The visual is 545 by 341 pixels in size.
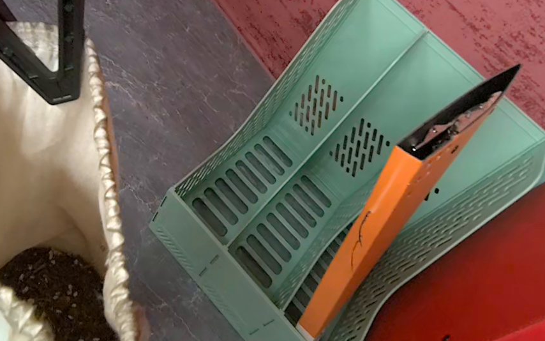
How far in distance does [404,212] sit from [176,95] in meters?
0.392

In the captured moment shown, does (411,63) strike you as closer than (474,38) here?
Yes

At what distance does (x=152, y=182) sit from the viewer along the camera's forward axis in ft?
1.785

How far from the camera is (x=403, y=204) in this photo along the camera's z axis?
13.31 inches

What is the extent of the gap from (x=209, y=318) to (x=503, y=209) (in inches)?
12.60

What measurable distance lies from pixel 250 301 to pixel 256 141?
257 millimetres

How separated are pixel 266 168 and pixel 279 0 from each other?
0.920 feet

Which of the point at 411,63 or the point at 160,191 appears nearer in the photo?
the point at 411,63

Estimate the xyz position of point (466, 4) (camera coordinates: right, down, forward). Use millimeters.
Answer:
(232, -191, 539)

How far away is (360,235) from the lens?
341 millimetres

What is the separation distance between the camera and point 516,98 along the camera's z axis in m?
0.546

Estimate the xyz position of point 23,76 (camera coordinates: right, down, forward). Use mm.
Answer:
(-110, -39, 174)

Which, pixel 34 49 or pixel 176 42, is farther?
pixel 176 42

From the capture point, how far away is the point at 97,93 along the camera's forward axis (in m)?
0.192

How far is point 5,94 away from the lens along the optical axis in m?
0.187

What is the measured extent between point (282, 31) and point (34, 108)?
59.6cm

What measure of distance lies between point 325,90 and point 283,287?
245mm

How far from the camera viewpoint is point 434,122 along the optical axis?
340mm

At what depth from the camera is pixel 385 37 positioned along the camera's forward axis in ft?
1.676

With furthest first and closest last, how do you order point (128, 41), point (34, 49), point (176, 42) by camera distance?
point (176, 42), point (128, 41), point (34, 49)

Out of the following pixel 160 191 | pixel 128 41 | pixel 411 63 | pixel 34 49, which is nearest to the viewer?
pixel 34 49

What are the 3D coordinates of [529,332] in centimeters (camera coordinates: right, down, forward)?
(15.8, 9.2, 30.2)

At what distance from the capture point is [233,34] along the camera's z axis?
767 mm
